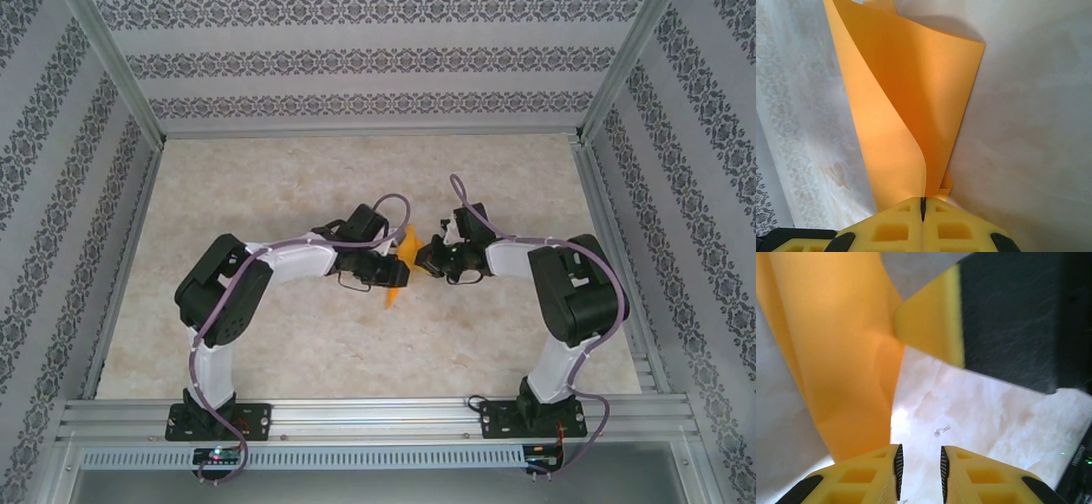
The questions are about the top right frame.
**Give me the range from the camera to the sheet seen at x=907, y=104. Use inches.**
3.4 in

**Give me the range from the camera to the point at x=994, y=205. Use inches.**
3.3 in

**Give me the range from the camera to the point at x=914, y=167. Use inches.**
3.8 in

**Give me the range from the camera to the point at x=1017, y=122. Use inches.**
2.7 in

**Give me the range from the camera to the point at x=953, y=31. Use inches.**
3.0 in

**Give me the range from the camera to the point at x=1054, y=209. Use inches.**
2.6 in

